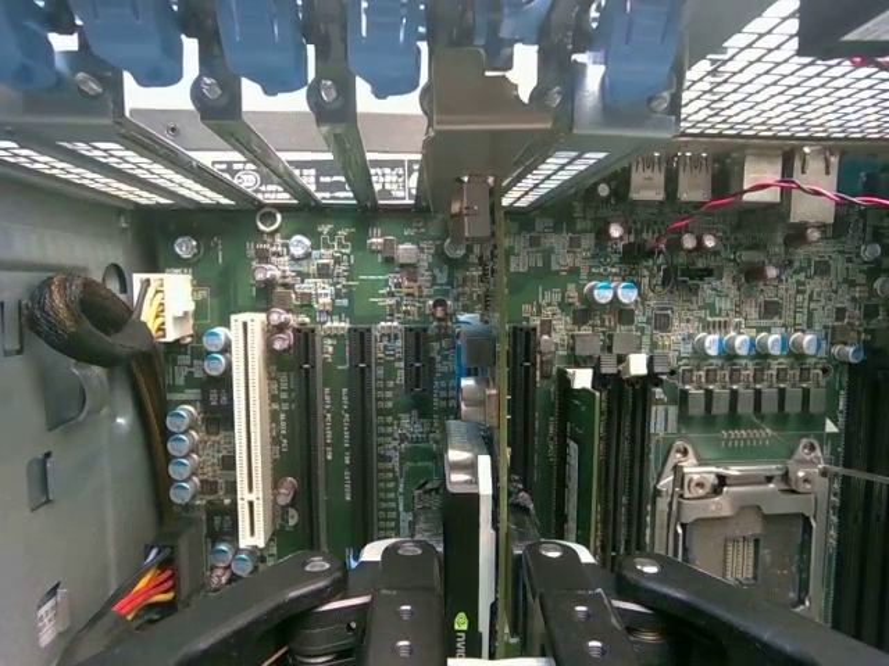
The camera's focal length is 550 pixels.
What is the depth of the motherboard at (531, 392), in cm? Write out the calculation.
Real span ≈ 27.3 cm
Opposite edges: (167, 374), (843, 409)
Span in pixels = √((843 − 167)² + (409 − 374)²) = 677 px
Distance = focal length × real span / span in pixels = 550 × 27.3 / 677 = 22.2 cm
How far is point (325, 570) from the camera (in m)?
0.094
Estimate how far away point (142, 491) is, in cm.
20.0
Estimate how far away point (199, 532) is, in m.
0.204
